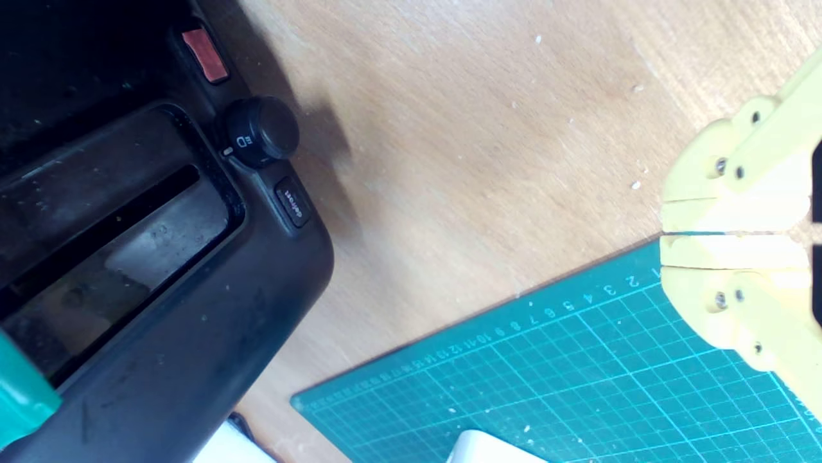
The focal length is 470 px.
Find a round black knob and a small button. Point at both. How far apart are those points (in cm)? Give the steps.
Round black knob: pixel (261, 119), depth ≈ 25.9 cm
Small button: pixel (289, 193), depth ≈ 30.0 cm
Offset across the image ≈ 3.6 cm
Depth offset = 30.0 - 25.9 = 4.1 cm
Total distance = √(offset across the image² + depth offset²) = √(3.6² + 4.1²) = 5.5 cm
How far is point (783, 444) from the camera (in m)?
0.318
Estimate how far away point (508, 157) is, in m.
0.288
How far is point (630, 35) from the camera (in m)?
0.232
